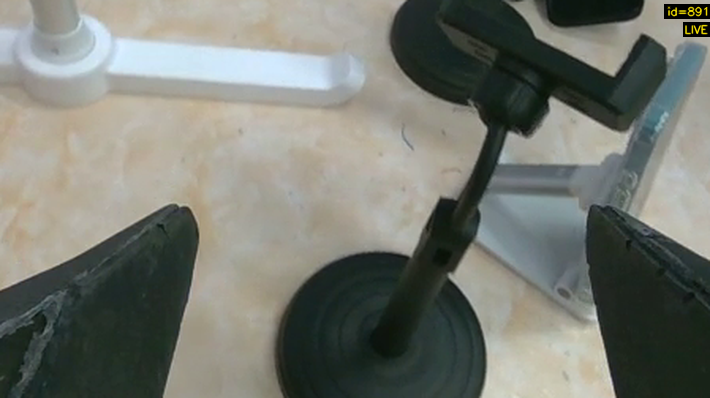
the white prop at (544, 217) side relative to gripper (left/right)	right
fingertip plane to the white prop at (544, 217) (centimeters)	15.8
